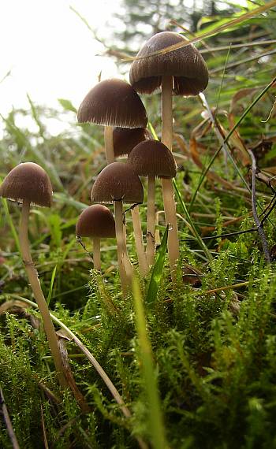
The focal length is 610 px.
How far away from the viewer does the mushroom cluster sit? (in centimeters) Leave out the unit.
24.8
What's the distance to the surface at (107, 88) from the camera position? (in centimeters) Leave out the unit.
23.4
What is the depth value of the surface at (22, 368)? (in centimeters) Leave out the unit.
20.8
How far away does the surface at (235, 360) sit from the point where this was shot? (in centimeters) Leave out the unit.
17.1
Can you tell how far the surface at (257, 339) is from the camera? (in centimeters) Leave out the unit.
17.4
